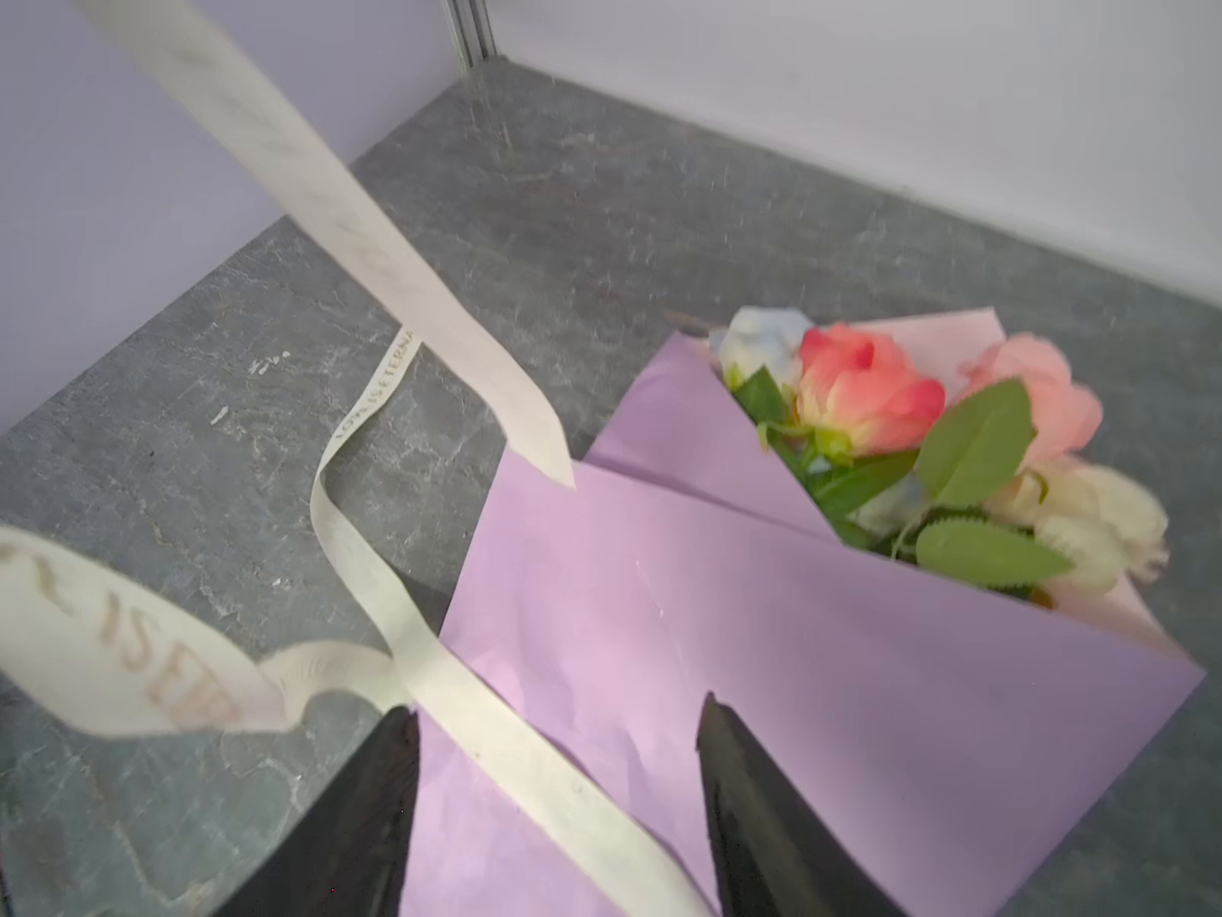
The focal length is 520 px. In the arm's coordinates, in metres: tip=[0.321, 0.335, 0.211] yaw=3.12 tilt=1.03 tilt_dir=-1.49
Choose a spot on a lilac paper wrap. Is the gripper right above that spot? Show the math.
Lilac paper wrap: pixel (948, 714)
Spot straight below the gripper: (613, 764)
Gap right in the picture: about 0.140 m
Gap up in the picture: about 0.014 m
Picture right, in the arm's axes = (cos(yaw), sin(yaw)) = (cos(3.12), sin(3.12)) = (-1.000, 0.022)
Picture up, in the arm's axes = (-sin(yaw), cos(yaw)) = (-0.022, -1.000)
Move = gap right * picture right + gap up * picture up = 0.140 * (-1.000, 0.022) + 0.014 * (-0.022, -1.000) = (-0.140, -0.011) m
Target = tip + move = (0.321, 0.335) + (-0.140, -0.011) = (0.181, 0.324) m
Length of the move = sqrt((-0.140)^2 + (-0.011)^2) = 0.140 m
Lined up (within 0.02 m)? 0.140 >= 0.02, so no
